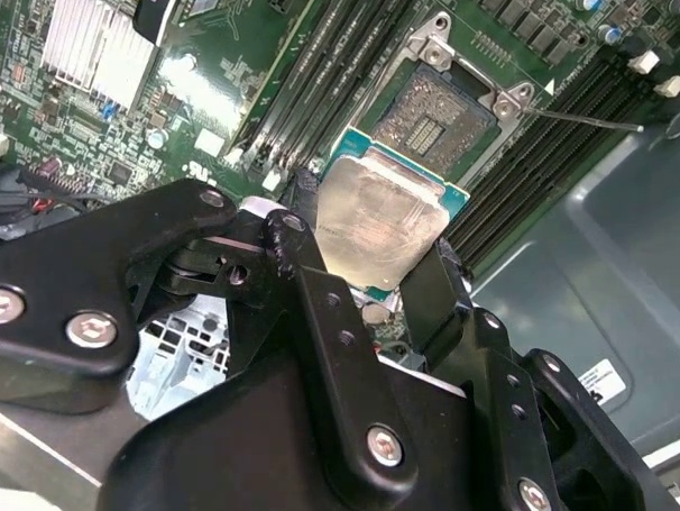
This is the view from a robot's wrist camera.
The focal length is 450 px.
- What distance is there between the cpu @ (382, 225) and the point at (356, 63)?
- The 3D distance between the cpu @ (382, 225) and the point at (356, 63) comes to 11.2 cm.
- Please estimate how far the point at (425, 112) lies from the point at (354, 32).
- Measured in 3D, the distance from the point at (425, 112) to the point at (354, 32) is 5.3 cm.
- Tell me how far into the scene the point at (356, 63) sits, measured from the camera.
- From where the picture was taken, the point at (356, 63) is about 21.8 cm away.
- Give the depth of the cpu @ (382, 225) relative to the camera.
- The cpu @ (382, 225) has a depth from the camera of 14.4 cm.
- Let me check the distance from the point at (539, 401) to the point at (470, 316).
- The distance of the point at (539, 401) from the point at (470, 316) is about 2.6 cm.
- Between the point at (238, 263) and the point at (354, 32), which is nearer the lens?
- In the depth comparison of the point at (354, 32) and the point at (238, 263), the closer one is the point at (238, 263).
